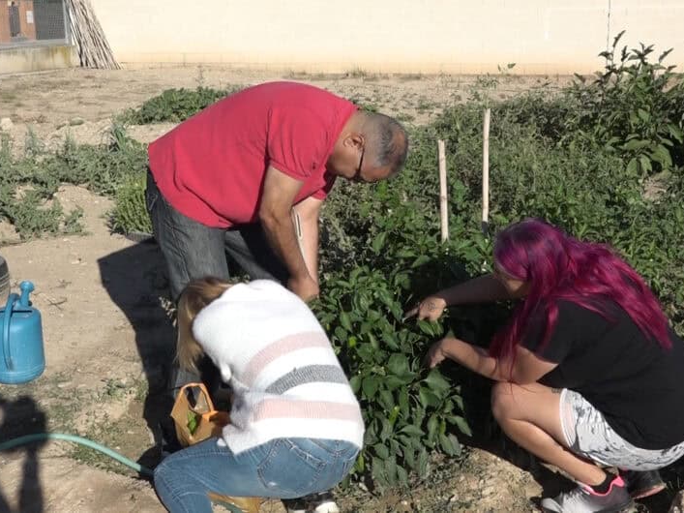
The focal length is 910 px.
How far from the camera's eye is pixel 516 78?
44.6 feet

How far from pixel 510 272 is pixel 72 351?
269cm

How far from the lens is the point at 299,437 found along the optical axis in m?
2.55

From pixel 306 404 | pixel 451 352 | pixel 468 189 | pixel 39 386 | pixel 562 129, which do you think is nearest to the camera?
pixel 306 404

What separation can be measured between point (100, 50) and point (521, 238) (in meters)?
13.2

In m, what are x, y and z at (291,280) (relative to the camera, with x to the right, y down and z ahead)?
(-0.20, 0.10, 3.67)

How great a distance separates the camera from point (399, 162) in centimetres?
335

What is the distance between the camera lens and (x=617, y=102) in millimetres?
6746

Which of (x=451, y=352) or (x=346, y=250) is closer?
(x=451, y=352)

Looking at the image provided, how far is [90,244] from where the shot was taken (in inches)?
252

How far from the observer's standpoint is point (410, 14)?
46.8 ft

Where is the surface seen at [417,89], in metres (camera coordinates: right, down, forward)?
(1.02, -2.26, 12.34)

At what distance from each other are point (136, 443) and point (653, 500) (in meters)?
2.19

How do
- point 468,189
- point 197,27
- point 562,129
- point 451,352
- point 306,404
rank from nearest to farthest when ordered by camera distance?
point 306,404
point 451,352
point 468,189
point 562,129
point 197,27

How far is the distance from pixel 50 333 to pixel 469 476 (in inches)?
102

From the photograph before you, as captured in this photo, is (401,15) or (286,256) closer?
(286,256)

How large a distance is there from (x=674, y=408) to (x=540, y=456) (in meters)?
0.51

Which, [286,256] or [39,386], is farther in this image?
[39,386]

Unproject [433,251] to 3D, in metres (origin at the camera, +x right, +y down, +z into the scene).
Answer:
(0.39, -0.02, 3.86)

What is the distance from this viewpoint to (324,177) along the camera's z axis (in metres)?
3.67

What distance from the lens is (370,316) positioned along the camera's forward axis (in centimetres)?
347

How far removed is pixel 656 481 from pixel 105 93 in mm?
10795

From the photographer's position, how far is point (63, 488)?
3532 millimetres
